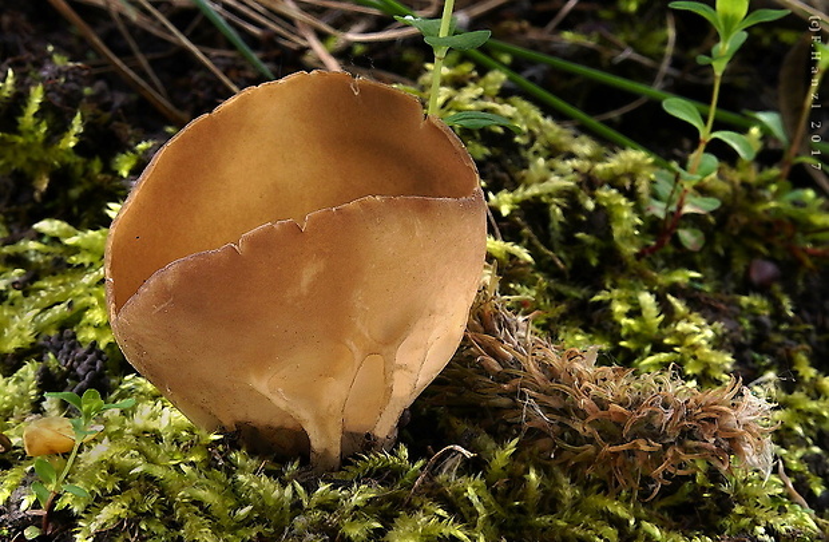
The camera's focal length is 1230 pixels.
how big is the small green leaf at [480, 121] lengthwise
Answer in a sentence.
The estimate for the length of the small green leaf at [480, 121] is 0.011 metres.
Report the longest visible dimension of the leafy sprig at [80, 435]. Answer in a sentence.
The real-world length of the leafy sprig at [80, 435] comes to approximately 0.020 metres.
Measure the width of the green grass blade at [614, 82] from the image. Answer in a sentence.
The width of the green grass blade at [614, 82] is 0.002 metres.
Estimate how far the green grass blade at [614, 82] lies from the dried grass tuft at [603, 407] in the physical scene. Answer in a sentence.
The vector from the dried grass tuft at [603, 407] to the green grass blade at [614, 82] has a length of 0.082 metres.
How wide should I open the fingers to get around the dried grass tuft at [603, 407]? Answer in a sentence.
Side to side, the width of the dried grass tuft at [603, 407] is about 0.015 metres.
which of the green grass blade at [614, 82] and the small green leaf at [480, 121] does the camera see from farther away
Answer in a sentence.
Seen from the camera, of the green grass blade at [614, 82] and the small green leaf at [480, 121] the further one is the green grass blade.
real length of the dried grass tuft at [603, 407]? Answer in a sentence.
The object referred to as the dried grass tuft at [603, 407] is roughly 0.045 metres long.
